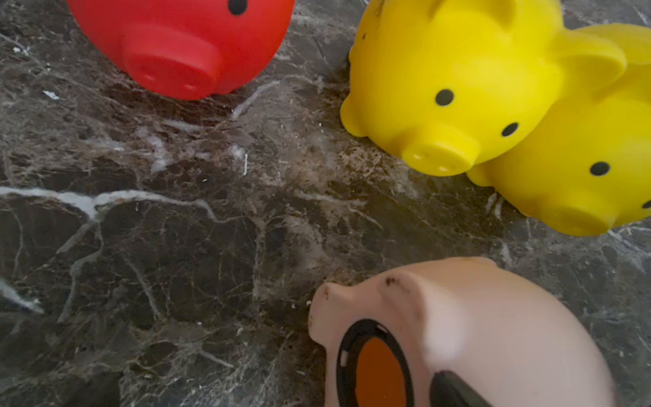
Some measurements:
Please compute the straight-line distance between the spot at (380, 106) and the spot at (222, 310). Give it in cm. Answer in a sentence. The estimated distance from the spot at (222, 310) to the spot at (380, 106) is 12.5 cm.
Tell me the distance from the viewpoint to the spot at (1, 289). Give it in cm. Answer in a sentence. The z-distance from the camera to the spot at (1, 289) is 12.1 cm.
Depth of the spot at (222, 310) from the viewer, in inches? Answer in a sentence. The spot at (222, 310) has a depth from the camera of 6.4 in.
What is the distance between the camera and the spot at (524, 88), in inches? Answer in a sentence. In this image, the depth of the spot at (524, 88) is roughly 6.3 in.
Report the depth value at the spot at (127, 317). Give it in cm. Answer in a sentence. The distance between the lens and the spot at (127, 317) is 14.1 cm.
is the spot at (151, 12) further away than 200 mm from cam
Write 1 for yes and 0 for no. 0
